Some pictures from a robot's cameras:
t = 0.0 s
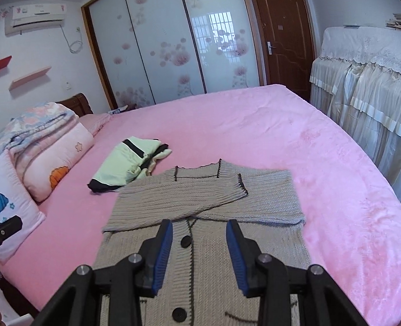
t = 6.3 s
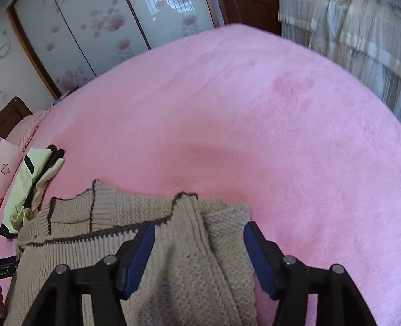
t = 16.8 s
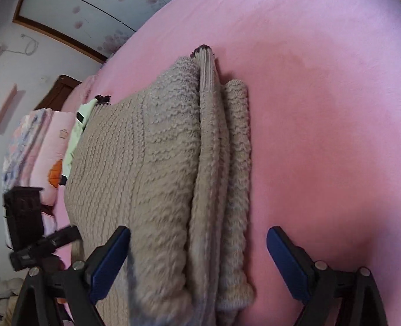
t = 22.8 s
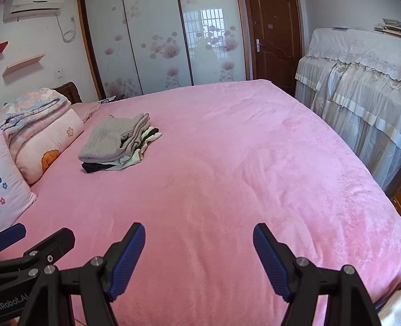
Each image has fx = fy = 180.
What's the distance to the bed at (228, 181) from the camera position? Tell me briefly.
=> I'd say 0.479 meters.
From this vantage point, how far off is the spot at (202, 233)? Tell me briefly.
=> 0.357 meters or so.
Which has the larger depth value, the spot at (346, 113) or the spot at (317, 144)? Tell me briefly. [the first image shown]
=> The spot at (346, 113), it's more distant.
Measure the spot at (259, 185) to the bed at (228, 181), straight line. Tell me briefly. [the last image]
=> Close to 0.085 meters.
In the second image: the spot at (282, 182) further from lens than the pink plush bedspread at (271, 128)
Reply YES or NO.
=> NO
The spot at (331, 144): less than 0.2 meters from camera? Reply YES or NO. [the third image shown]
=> YES
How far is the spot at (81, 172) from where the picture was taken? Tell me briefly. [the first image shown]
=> 0.819 meters, roughly.
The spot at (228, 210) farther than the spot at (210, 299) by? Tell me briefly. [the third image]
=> Roughly 0.028 meters farther from the camera.
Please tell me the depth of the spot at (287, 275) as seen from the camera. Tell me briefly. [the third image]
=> Roughly 0.067 meters from the viewpoint.
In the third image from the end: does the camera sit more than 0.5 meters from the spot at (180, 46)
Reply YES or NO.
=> YES
